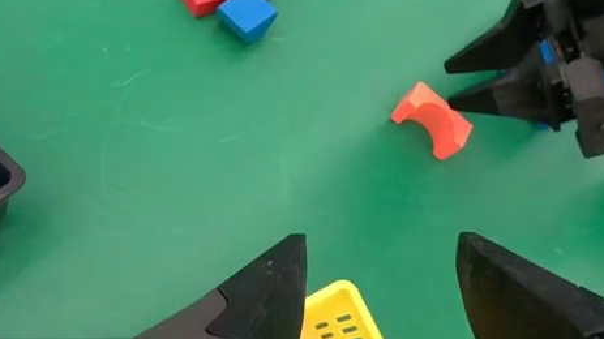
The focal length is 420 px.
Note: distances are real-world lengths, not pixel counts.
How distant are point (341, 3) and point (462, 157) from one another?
0.180 m

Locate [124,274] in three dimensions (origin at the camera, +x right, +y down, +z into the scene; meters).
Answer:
(-0.099, 0.059, 0.244)

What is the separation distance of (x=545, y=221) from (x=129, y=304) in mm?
357

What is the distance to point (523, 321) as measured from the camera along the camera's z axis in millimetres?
69

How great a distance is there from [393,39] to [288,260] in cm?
35.5

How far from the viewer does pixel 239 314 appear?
6.5 centimetres

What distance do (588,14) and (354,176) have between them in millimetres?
190

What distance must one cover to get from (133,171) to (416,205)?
0.208 metres

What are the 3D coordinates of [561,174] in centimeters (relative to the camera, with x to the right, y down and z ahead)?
(26.9, 0.4, 41.3)

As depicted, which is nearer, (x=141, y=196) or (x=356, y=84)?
(x=141, y=196)

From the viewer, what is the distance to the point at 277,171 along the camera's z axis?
30.5 centimetres

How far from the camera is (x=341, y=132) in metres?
0.337

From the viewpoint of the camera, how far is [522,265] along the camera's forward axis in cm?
7.9

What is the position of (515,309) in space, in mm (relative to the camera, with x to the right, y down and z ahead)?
(38, 25, 71)

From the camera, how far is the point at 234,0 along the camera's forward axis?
32.2 cm

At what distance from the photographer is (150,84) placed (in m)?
0.297

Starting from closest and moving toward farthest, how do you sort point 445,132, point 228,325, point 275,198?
1. point 228,325
2. point 275,198
3. point 445,132

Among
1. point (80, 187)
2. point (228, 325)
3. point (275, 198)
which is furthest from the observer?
point (275, 198)

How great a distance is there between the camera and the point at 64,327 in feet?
0.738

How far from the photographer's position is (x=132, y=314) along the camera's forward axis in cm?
23.8

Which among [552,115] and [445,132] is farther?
[445,132]

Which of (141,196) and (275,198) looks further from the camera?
(275,198)
